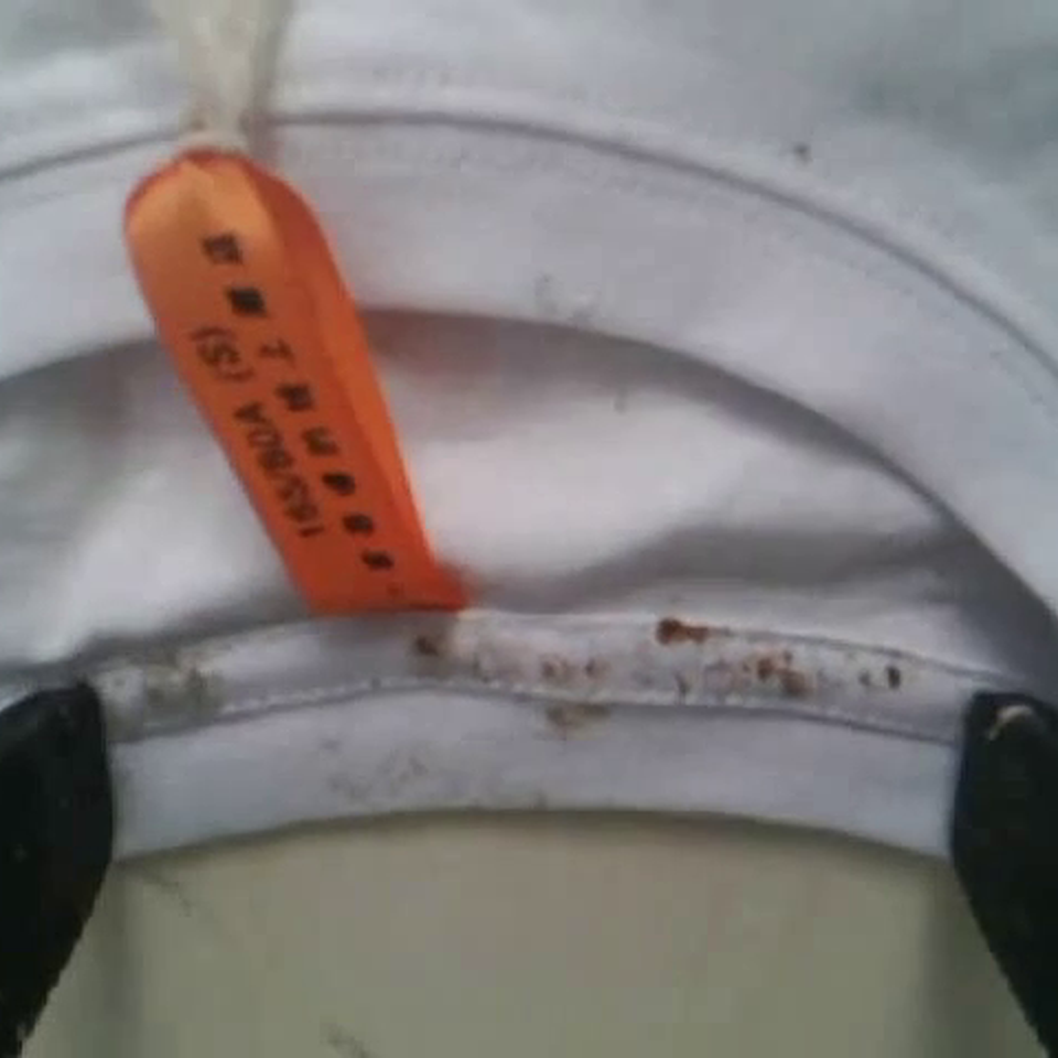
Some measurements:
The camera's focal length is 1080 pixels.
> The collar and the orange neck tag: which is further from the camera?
The collar
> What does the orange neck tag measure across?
0.014 metres
